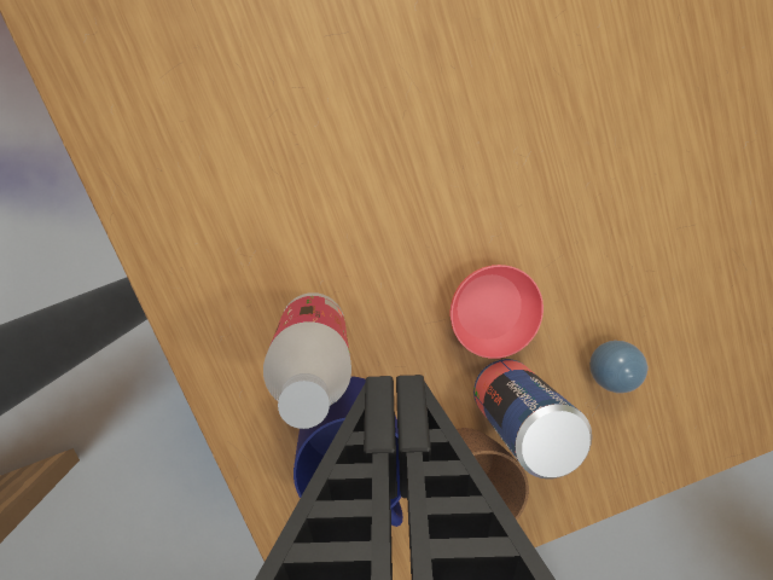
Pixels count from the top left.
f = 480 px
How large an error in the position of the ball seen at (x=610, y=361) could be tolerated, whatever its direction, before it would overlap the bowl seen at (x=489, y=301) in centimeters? 7.2 cm
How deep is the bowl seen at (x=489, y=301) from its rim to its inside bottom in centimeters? 2.4 cm
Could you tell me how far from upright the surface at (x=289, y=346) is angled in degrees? 25 degrees
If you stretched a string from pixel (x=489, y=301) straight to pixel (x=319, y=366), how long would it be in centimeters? 23.0 cm
